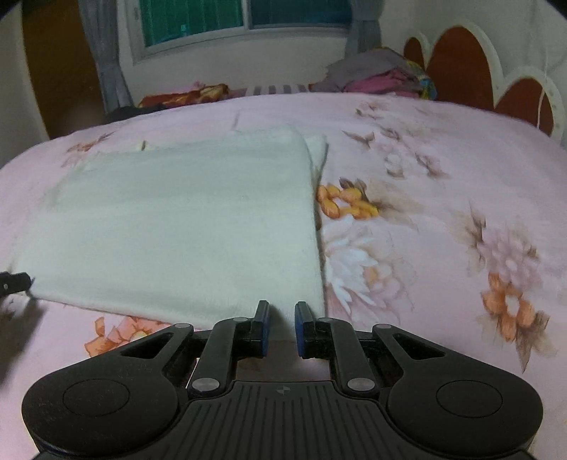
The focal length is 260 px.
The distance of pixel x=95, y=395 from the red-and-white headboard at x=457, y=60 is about 156.9 cm.
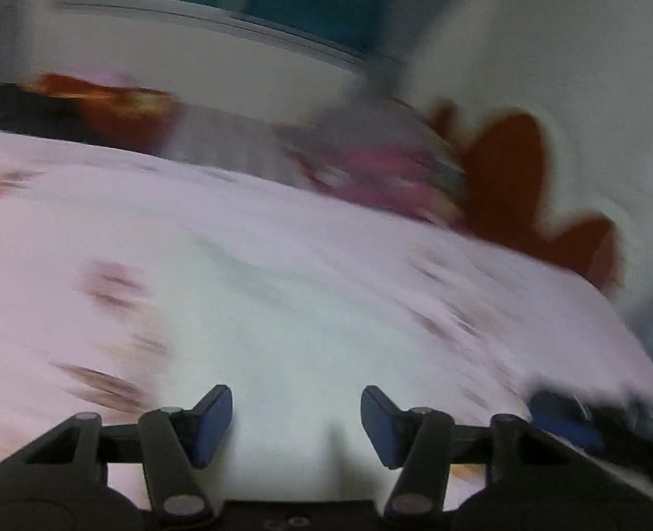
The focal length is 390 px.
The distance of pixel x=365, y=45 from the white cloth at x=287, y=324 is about 187.3 cm.
